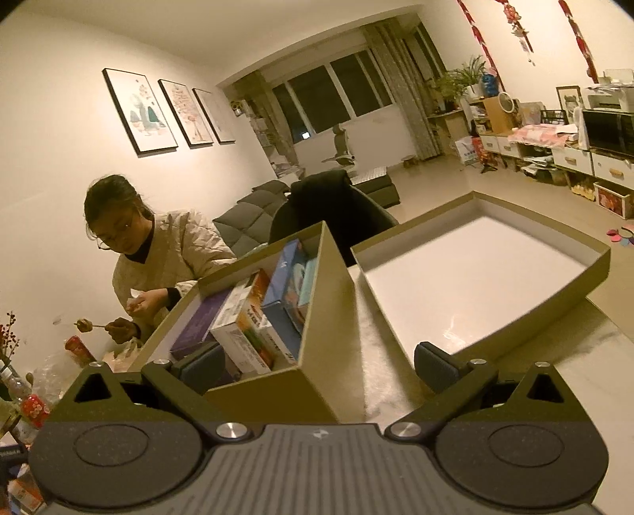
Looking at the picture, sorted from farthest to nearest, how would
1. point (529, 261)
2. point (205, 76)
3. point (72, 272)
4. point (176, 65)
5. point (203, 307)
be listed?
point (205, 76) > point (176, 65) > point (72, 272) > point (203, 307) > point (529, 261)

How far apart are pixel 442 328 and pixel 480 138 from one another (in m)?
3.43

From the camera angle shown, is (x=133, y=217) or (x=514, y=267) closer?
(x=514, y=267)

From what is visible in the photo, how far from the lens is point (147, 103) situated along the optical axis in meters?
1.48

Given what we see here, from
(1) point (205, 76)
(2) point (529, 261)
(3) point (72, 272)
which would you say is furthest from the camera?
(1) point (205, 76)

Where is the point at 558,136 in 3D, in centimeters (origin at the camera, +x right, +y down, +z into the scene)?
(174.9, -103.5, 148.5)

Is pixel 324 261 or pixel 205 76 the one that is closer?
pixel 324 261

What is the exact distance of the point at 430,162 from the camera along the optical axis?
4.15 meters

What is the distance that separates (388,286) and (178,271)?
638mm

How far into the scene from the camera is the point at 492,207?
41.4 cm

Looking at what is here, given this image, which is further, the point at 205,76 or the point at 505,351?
the point at 205,76

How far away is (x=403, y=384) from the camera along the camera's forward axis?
0.26 meters

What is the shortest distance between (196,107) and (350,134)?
2.67 m

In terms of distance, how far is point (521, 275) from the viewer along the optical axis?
290 mm

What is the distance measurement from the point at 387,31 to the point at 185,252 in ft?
15.54

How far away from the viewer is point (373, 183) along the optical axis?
3025mm

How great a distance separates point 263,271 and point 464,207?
0.35 m

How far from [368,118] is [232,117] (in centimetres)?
218.3

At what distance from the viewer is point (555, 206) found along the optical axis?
1.63m

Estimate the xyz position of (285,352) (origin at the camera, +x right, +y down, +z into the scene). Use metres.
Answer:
(-0.043, 0.091, 0.341)

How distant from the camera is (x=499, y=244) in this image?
0.36 meters

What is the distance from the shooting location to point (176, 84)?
1950 millimetres

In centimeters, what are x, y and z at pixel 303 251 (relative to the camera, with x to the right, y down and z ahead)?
(-2.6, -3.4, 41.1)
